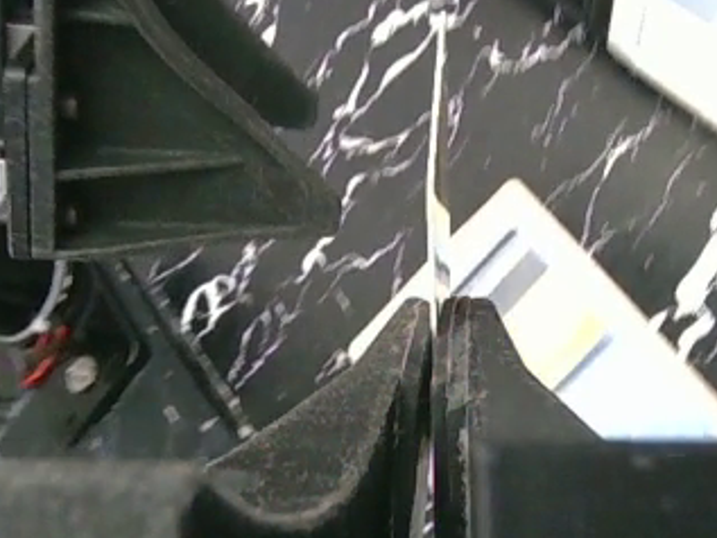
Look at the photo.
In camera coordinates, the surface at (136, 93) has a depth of 9.2 inches.
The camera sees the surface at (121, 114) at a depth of 9.2 inches.
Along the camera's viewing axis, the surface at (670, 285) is 12.4 inches out.
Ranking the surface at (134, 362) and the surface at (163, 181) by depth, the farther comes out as the surface at (134, 362).
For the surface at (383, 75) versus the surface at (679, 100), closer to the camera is the surface at (679, 100).
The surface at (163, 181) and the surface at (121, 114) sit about 0.9 inches from each other.
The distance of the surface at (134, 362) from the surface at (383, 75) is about 7.7 inches.
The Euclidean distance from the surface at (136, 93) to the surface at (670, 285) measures 7.7 inches.
